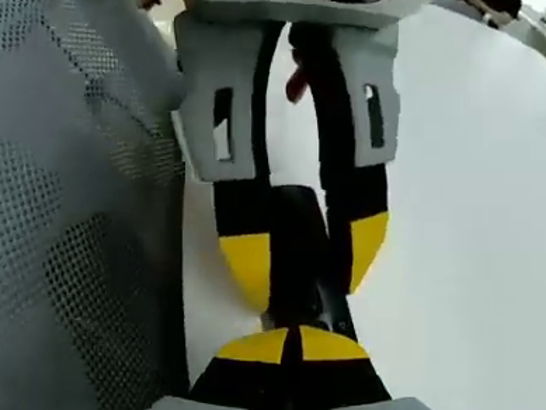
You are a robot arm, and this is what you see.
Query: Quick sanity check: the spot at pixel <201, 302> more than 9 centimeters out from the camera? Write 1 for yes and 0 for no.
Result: 1
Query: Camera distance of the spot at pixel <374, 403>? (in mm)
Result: It's about 58 millimeters away.
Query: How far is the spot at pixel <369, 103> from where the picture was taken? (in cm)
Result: 11.9 centimeters.
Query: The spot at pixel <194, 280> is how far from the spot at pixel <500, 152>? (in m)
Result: Best guess: 0.318 meters.
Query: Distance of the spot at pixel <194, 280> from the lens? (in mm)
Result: Roughly 154 millimeters from the viewpoint.
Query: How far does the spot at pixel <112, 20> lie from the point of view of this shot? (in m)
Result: Somewhere near 0.175 meters.
